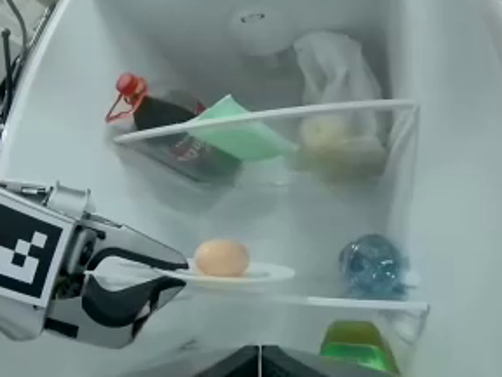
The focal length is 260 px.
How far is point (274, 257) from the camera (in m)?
0.56
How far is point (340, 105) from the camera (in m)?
0.26
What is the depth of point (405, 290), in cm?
28.4
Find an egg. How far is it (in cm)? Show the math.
Pixel: (218, 257)
Edge pixels: (196, 258), (248, 258)
Size in the image = 248 - 196 = 52 px
Real size: about 5.4 cm
Depth = focal length * real size / size in the image = 260 * 5.4 / 52 = 27.0 cm
